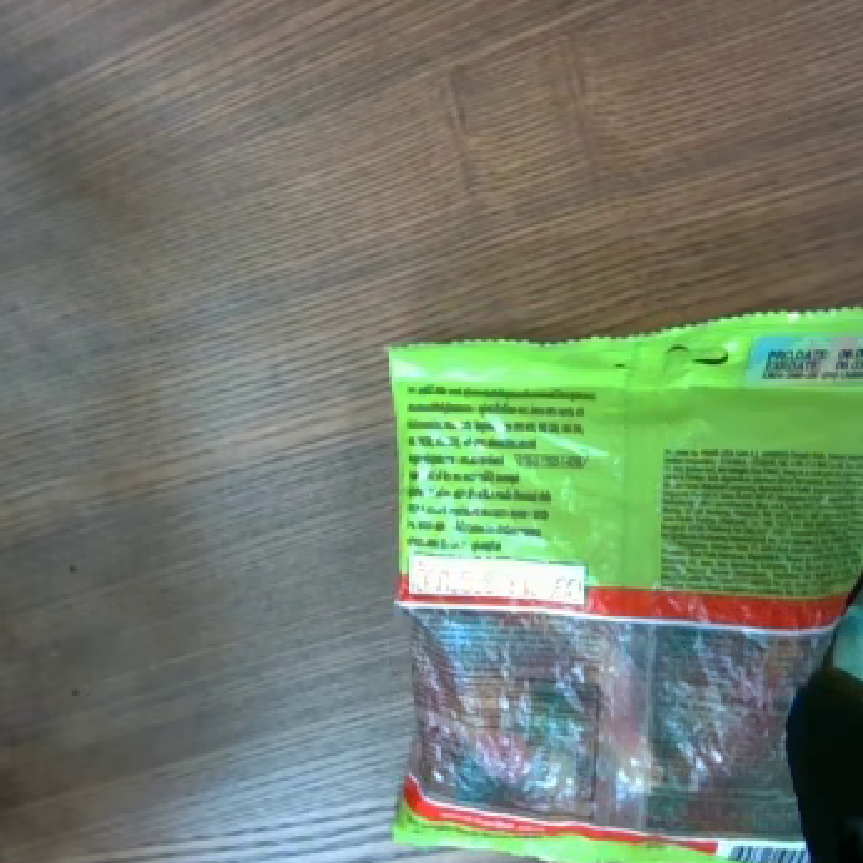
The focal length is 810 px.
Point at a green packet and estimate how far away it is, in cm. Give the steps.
Location: (647, 472)
Endpoints: (400, 590), (851, 586)
Size in pixels = √((851 - 400)² + (590 - 586)²) = 451 px
Physical size ≈ 12.3 cm
Distance = focal length × physical size / size in pixels = 810 × 12.3 / 451 = 22.1 cm
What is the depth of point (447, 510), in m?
0.23
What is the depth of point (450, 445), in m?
0.23
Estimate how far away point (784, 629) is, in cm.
21.8
